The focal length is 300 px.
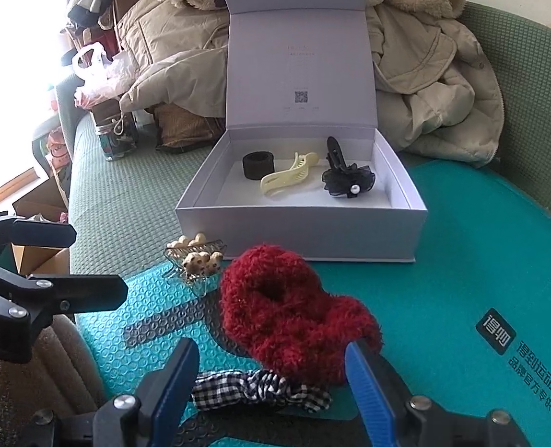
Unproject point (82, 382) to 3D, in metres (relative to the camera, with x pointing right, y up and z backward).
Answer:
(-0.143, -0.112, -0.158)

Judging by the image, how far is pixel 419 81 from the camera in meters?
0.43

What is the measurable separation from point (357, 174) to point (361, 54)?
0.22 metres

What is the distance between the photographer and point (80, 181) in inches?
19.14

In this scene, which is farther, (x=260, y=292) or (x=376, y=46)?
(x=376, y=46)

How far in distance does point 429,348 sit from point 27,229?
0.29m

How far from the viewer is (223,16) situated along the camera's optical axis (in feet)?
1.49

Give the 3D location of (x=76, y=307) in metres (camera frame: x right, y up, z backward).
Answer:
(-0.094, -0.036, -0.111)

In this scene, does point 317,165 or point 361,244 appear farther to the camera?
point 317,165

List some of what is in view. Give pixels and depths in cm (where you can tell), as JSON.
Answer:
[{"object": "red fluffy scrunchie", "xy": [293, 313], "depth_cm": 16.8}, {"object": "beaded comb clip", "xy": [197, 260]}, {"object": "open white box", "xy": [298, 234], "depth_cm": 25.9}, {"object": "black-and-white checked bow", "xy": [259, 392], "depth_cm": 16.0}, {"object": "black bow clip", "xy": [345, 176], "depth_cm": 34.8}]

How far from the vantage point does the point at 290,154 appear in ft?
1.47

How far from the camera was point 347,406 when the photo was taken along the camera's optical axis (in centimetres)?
17.0

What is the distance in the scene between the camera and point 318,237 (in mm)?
259

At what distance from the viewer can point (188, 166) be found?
18.52 inches

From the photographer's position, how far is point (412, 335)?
20.9cm

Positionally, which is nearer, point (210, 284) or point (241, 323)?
point (241, 323)

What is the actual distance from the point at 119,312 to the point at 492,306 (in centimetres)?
35.7

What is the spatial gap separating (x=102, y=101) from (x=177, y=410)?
1.999 feet
